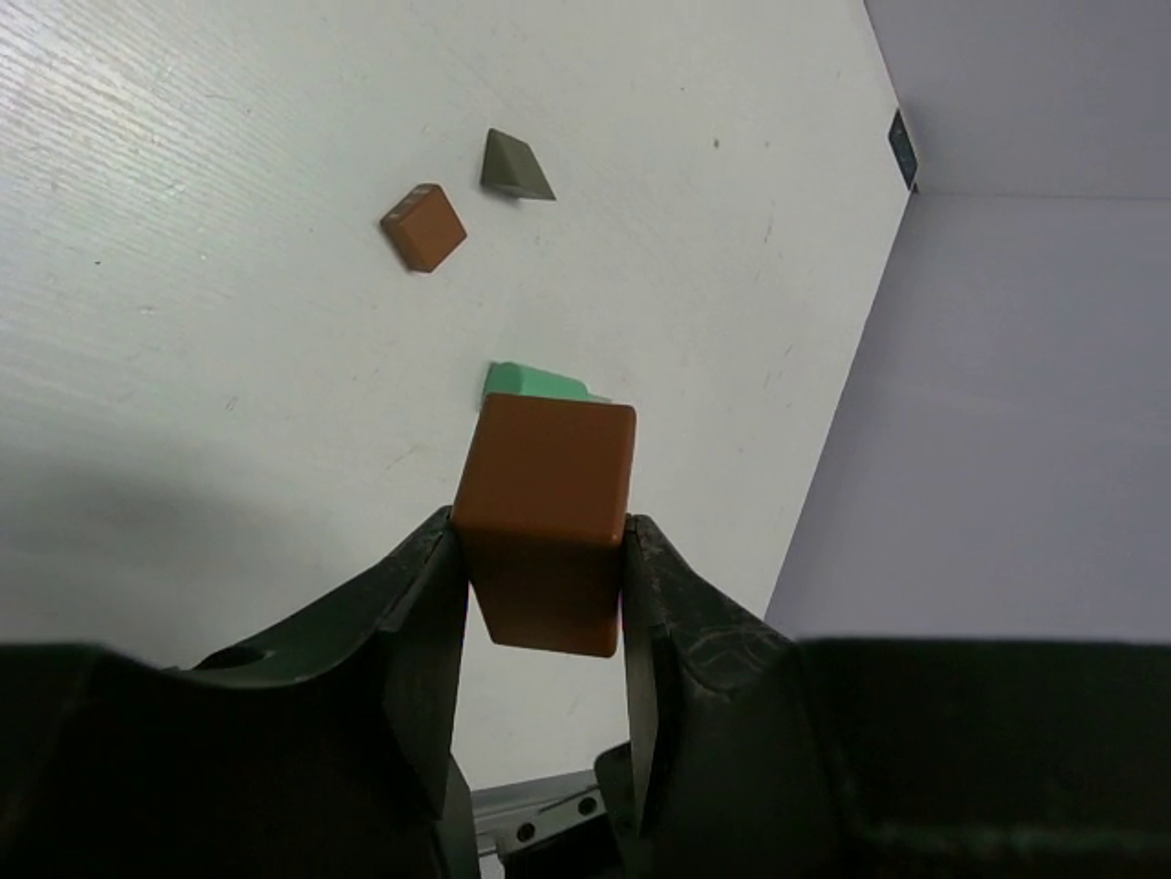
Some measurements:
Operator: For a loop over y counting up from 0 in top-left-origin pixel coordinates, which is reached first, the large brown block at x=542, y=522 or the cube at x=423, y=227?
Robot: the cube
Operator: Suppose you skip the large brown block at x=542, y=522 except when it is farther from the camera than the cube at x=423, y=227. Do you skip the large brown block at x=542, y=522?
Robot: yes
